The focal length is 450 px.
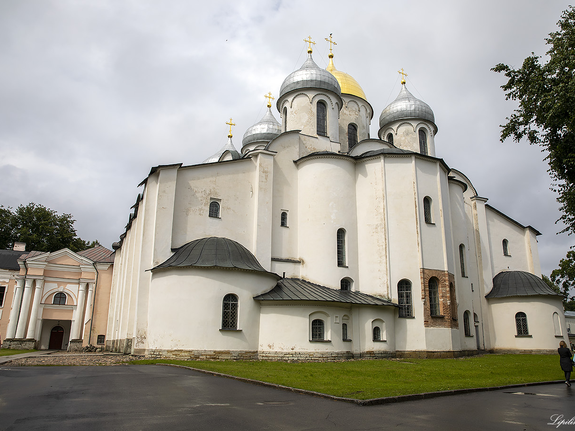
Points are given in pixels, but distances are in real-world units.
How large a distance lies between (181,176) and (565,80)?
17.6 m

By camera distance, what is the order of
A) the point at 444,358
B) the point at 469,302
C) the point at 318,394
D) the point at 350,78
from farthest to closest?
1. the point at 350,78
2. the point at 469,302
3. the point at 444,358
4. the point at 318,394

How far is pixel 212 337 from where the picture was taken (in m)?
20.4

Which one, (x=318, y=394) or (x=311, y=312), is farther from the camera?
(x=311, y=312)

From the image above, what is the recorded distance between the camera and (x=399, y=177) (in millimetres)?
25580

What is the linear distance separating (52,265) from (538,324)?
121 feet

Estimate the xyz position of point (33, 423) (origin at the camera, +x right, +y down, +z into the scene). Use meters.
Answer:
(-3.68, 3.02, 6.67)

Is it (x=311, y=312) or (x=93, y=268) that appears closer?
(x=311, y=312)

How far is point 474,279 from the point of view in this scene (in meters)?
29.6

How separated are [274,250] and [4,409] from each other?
59.2 ft

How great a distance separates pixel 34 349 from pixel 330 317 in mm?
26008

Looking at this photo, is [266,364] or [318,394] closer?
[318,394]

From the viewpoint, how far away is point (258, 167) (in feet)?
83.7

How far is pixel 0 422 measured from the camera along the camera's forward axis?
21.9 ft

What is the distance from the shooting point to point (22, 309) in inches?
1418

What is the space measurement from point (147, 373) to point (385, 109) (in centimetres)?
2730

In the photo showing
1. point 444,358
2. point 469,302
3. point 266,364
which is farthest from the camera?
point 469,302

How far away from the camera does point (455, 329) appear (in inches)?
951

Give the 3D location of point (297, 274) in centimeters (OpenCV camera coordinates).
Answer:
(59, 331, 2537)

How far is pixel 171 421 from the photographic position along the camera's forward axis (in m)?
6.94

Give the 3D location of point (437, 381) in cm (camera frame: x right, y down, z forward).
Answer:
(415, 461, 1247)

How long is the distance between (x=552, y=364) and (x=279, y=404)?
15931mm

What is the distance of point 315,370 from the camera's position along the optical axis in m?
15.7
